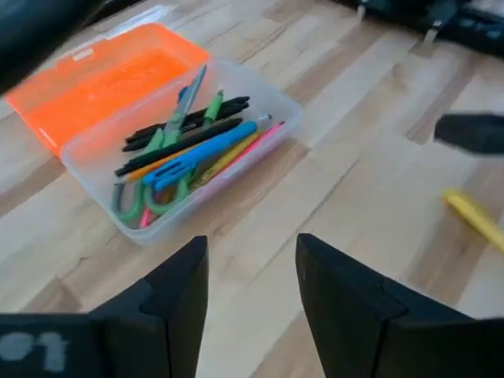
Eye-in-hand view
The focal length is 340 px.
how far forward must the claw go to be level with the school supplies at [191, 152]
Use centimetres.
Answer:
Roughly 20.5 cm.
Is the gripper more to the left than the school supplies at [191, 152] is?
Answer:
No
